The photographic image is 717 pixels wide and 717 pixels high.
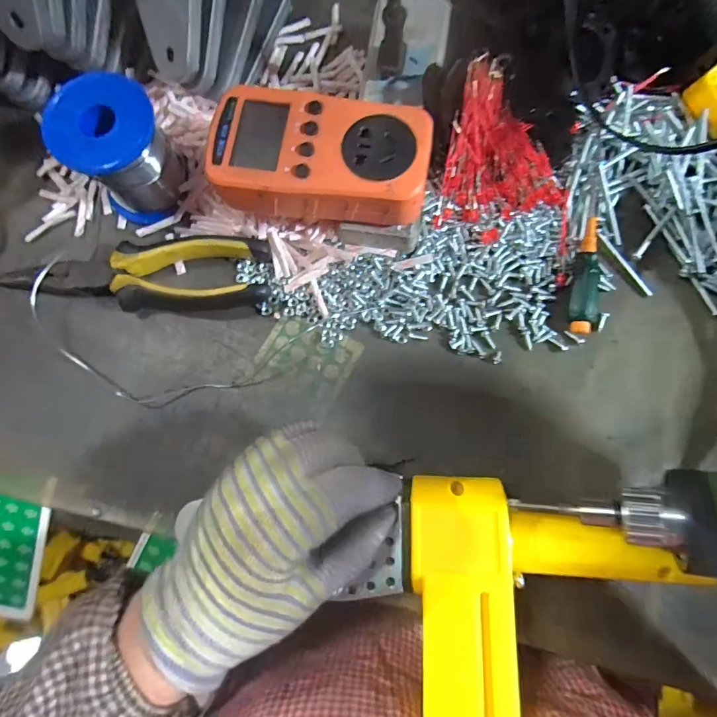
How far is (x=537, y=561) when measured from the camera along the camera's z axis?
0.200 m

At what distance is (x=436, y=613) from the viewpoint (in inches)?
7.57

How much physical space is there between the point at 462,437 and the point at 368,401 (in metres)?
0.064

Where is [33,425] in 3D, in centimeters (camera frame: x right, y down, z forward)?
(-20.7, 4.3, 26.2)

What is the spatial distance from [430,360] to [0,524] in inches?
11.62

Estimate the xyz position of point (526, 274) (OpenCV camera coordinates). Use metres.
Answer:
(0.113, -0.057, 0.277)

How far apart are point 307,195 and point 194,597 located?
204 millimetres

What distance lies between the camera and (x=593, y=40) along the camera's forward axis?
270 mm

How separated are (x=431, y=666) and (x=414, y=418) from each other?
0.418 ft

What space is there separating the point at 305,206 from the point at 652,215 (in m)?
0.236

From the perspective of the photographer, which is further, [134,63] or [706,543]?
[134,63]

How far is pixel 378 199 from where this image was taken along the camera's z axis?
225 millimetres

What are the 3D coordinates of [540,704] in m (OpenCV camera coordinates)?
(0.097, 0.185, 0.220)

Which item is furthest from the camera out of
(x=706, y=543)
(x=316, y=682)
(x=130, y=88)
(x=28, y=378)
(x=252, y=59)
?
(x=252, y=59)

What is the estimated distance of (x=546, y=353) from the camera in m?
0.270

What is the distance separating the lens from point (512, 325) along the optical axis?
0.273 metres

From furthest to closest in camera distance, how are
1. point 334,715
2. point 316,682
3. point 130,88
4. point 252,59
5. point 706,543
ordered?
1. point 252,59
2. point 130,88
3. point 316,682
4. point 334,715
5. point 706,543

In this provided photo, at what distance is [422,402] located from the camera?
26.6cm

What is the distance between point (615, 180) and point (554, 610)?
0.279m

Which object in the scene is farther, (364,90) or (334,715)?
(364,90)

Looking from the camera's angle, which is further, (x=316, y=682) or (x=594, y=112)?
(x=594, y=112)

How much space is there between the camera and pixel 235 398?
26.6 cm

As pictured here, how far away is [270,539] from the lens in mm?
166
